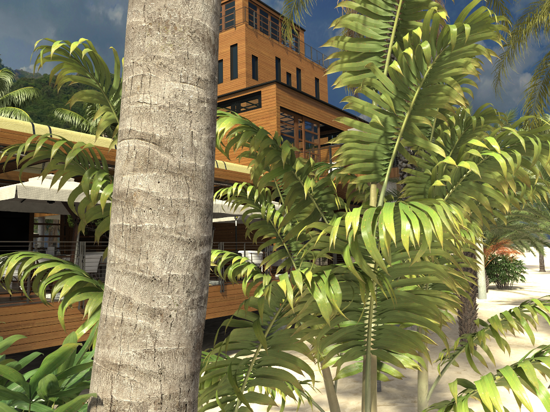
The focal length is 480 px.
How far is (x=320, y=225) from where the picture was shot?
2494 mm

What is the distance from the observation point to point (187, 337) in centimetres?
178

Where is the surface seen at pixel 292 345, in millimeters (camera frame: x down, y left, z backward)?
(1028, -125, -3298)

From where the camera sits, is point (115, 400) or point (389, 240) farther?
point (389, 240)

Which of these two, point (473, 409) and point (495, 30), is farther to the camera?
point (473, 409)

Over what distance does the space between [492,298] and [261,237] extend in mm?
13235

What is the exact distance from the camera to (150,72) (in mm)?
1820

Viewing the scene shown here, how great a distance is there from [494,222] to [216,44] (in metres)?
4.92

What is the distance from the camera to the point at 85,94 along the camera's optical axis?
344 centimetres

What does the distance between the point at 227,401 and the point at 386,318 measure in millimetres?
1183

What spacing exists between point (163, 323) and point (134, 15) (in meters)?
1.20

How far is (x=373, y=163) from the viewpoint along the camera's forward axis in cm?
343

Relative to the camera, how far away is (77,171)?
3.34m

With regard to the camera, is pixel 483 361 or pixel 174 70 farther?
pixel 483 361

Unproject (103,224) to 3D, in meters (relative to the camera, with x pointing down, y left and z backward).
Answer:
(0.20, 1.25, -3.47)

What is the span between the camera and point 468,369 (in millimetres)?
10092

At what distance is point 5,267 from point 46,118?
123 feet

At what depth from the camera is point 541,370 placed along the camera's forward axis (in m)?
2.88

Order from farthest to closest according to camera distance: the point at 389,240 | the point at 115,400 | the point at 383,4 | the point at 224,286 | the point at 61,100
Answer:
the point at 61,100 > the point at 224,286 > the point at 383,4 > the point at 389,240 > the point at 115,400

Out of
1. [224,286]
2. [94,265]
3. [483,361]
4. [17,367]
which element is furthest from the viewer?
[224,286]

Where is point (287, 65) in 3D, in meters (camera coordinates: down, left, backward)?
(-9.28, -0.89, -33.51)

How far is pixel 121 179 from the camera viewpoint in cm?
180

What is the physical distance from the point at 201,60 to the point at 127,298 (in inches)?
37.6
